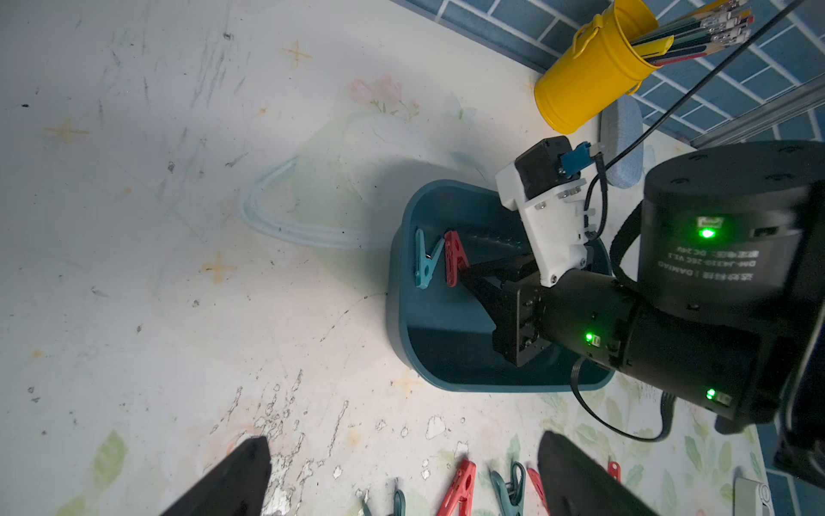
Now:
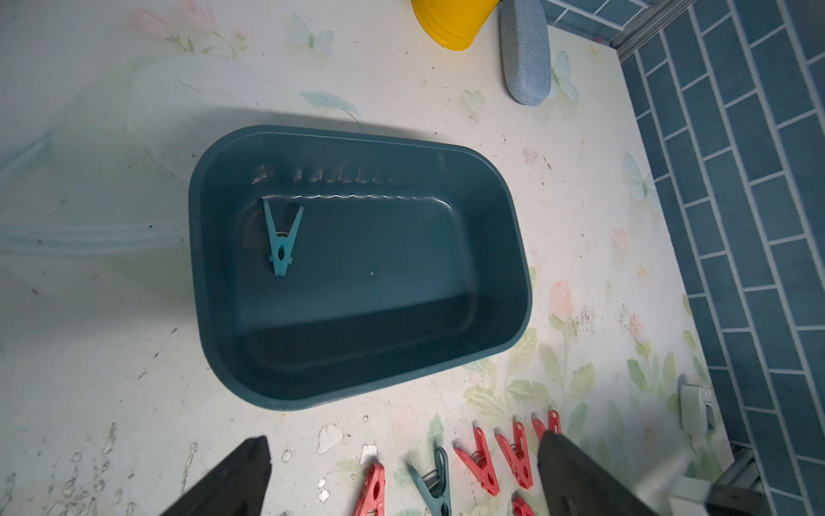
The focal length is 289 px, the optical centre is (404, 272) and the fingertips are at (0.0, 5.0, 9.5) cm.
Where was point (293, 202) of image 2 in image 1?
[439, 235]
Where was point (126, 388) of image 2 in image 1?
[312, 346]
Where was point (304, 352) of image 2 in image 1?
[428, 352]
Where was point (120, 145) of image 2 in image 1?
[334, 171]
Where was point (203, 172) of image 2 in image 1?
[413, 206]
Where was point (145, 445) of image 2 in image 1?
[317, 392]
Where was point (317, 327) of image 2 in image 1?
[440, 334]
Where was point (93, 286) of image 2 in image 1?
[304, 267]
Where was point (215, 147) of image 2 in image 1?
[421, 190]
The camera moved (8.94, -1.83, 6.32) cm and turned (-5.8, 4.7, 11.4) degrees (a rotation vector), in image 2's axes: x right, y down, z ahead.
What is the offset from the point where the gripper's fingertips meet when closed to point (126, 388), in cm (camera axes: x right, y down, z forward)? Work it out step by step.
Match in image 1: (312, 346)
Lens distortion: small
With the camera's turn undone = (312, 346) rotated by (5.8, -4.7, -11.4) degrees = (302, 336)
Disparity in x = 302 - 126 = 176 px
Pixels from centre = 302 - 404 = -102 px
Depth = (focal length × move right - pixels from centre × move ahead) / disparity = (289 × 8.94 - (-102) × 6.32) / 176 = (2583.66 - (-644.64)) / 176 = 3228.3 / 176 = 18.3 cm
Right of the camera ≈ -17.6 cm
Down from the camera ≈ 6.8 cm
Offset = (right, down, depth) - fingertips = (-17.6, 6.8, 18.3) - (0.0, 5.0, 9.5) = (-17.6, 1.8, 8.8) cm
Between the fingers? no
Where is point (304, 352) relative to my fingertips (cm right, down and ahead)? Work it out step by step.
Match in image 1: (428, 352)
Lens distortion: small
With the camera's turn undone = (428, 352) rotated by (5.8, -4.7, -11.4) degrees = (416, 317)
Disparity in x = 416 - 304 = 112 px
Pixels from centre = 416 - 404 = 12 px
Depth = (focal length × move right - pixels from centre × move ahead) / disparity = (289 × 8.94 - 12 × 6.32) / 112 = (2583.66 - 75.84) / 112 = 2507.82 / 112 = 22.4 cm
Right of the camera ≈ -7.7 cm
Down from the camera ≈ 5.7 cm
Offset = (right, down, depth) - fingertips = (-7.7, 5.7, 22.4) - (0.0, 5.0, 9.5) = (-7.7, 0.7, 12.9) cm
Between the fingers? no
